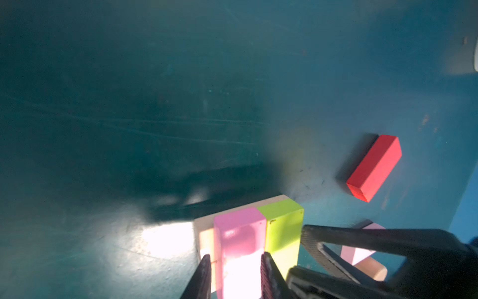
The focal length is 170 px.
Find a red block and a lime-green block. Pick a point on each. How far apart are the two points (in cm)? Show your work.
Red block: at (366, 181), depth ≈ 16.1 cm
Lime-green block: at (282, 213), depth ≈ 10.5 cm
Gap across the image ≈ 9.6 cm
Depth gap = 16.1 − 10.5 = 5.6 cm
Total distance = √(gap across the image² + depth gap²) = √(9.6² + 5.6²) = 11.1 cm
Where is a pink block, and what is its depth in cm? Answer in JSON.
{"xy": [239, 226], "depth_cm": 9.1}
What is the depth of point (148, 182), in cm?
9.4
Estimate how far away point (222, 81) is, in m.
0.096
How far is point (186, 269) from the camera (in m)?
0.119
